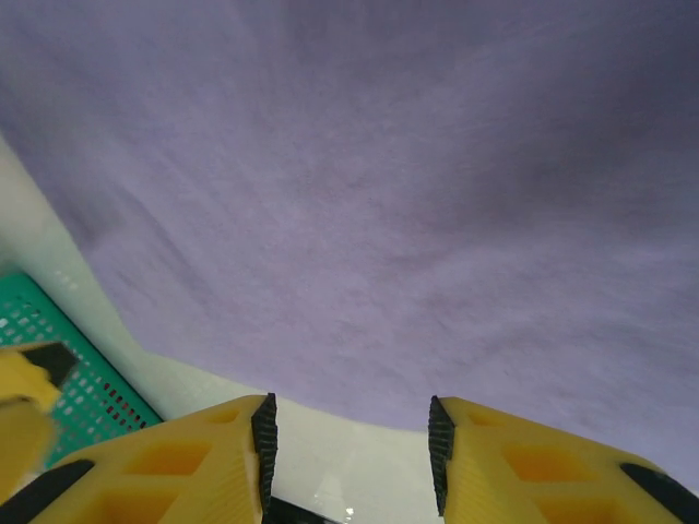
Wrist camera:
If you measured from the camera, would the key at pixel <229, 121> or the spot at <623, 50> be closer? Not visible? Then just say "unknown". unknown
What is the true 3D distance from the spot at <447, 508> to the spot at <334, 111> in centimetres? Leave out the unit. 10.9
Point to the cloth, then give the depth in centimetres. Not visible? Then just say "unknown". <394, 186>, 13.8 cm
